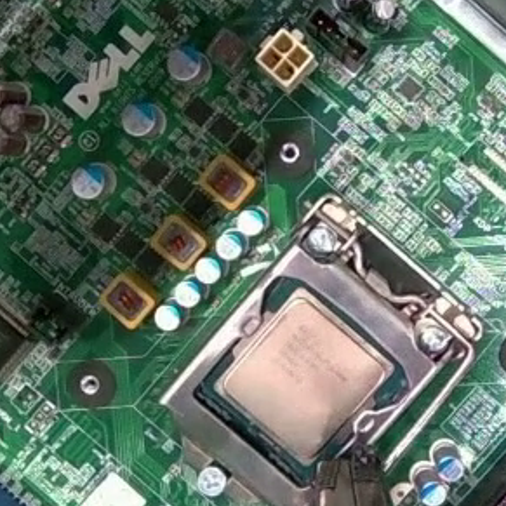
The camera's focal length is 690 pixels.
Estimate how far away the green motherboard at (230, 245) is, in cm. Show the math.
Actual span: about 15.9 cm
Edges: (14, 495), (437, 9)
Span in the image = sqrt((437 - 14)^2 + (495 - 9)^2) = 644 px
Distance from the camera = focal length * actual span / span in the image = 690 * 15.9 / 644 = 17.0 cm
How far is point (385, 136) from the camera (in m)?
0.166
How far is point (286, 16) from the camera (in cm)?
16.5
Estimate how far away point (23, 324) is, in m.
0.168
